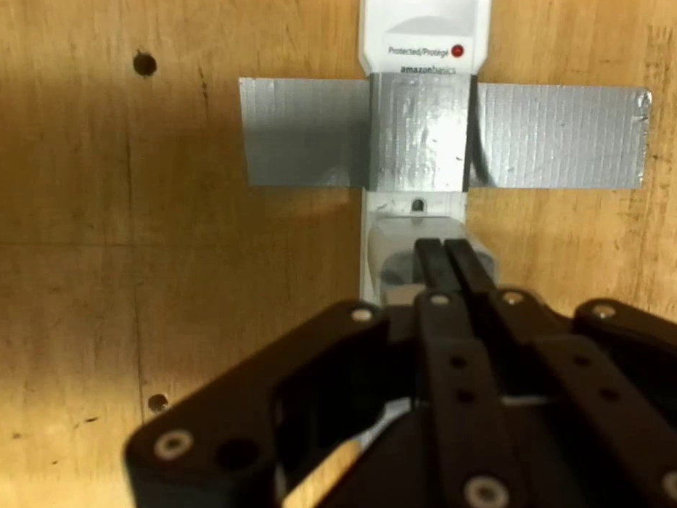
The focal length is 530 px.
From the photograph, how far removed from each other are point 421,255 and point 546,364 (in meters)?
0.072

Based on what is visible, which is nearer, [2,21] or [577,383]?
[577,383]

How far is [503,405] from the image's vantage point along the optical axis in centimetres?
8.6

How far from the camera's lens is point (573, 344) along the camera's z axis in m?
0.102

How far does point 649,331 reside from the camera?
0.374ft

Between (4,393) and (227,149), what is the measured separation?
6.35 inches

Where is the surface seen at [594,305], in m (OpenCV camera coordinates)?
(0.061, 0.012, 0.125)

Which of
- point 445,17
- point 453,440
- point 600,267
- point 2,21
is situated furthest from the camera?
point 600,267

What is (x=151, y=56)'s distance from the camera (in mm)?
235

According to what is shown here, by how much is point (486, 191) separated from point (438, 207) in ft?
0.130

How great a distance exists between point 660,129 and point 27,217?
0.978 ft

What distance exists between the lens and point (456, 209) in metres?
0.228

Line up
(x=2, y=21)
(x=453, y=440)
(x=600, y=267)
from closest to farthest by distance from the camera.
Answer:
(x=453, y=440), (x=2, y=21), (x=600, y=267)

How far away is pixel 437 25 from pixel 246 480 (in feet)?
0.607

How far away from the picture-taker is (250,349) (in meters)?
0.265

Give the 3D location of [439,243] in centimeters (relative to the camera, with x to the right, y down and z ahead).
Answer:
(3.3, -0.3, 17.3)

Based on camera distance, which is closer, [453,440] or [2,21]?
[453,440]

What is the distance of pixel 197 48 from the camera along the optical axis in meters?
0.235

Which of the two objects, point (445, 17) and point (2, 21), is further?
point (2, 21)

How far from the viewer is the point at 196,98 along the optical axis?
0.239 meters

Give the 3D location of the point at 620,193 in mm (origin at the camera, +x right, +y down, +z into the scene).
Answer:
(138, -30, 256)

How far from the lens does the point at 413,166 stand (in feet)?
0.725
